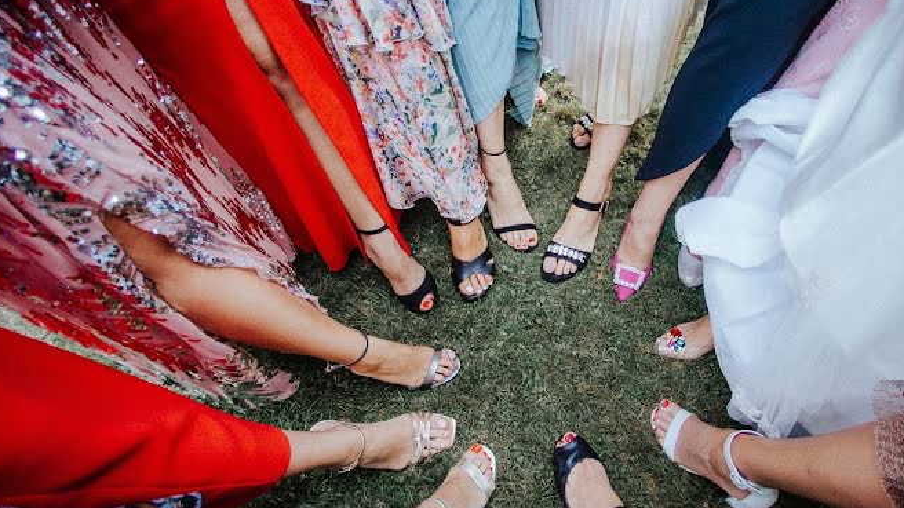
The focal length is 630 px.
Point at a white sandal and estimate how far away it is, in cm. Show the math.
Pixel: (418, 438)
Opposite edges: (312, 430), (456, 435)
Apparent size = √((456 − 312)² + (435 − 430)²) = 144 px
Physical size ≈ 21.5 cm
Depth = focal length × physical size / apparent size = 630 × 21.5 / 144 = 94.1 cm
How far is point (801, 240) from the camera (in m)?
0.753
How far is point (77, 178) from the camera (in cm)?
59.6
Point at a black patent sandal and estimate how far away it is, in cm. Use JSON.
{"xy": [561, 481], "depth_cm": 91.2}
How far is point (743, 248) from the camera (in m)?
0.845
